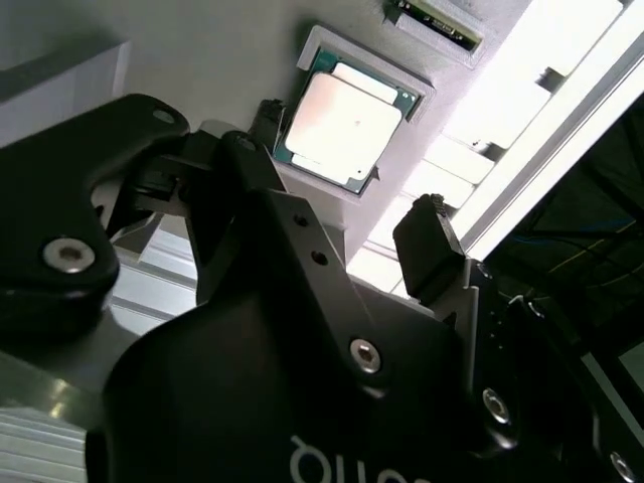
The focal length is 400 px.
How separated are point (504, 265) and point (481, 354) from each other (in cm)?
130.5

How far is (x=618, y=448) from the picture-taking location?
0.085m

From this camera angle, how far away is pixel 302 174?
190 mm

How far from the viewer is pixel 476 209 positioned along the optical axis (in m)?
0.224

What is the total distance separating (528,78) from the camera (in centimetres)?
18.1

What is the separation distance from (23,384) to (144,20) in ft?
0.509

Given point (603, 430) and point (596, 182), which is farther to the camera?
point (596, 182)

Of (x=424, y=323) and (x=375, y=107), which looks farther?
(x=375, y=107)

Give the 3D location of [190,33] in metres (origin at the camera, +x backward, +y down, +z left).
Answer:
(-0.165, -0.086, 0.054)

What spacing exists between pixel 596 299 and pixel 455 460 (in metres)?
1.606

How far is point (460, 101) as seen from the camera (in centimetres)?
18.1

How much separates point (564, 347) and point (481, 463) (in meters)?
0.054

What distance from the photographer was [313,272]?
0.079m

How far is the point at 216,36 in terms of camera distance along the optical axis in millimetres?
166

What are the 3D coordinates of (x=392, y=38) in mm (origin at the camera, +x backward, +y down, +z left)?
(-165, -84, -30)

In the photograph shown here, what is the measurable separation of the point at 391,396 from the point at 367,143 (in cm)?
12.8

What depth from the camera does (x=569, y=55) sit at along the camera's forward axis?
6.88 inches

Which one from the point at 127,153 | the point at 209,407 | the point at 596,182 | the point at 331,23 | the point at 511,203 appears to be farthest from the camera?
the point at 596,182

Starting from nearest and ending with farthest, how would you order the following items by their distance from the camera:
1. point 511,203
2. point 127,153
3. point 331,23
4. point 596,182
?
point 127,153 < point 331,23 < point 511,203 < point 596,182

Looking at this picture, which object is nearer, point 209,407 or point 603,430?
point 209,407

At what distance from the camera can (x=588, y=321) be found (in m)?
1.228

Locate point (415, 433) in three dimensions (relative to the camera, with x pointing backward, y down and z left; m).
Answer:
(-0.069, 0.033, -0.016)

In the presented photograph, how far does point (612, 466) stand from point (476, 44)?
133mm
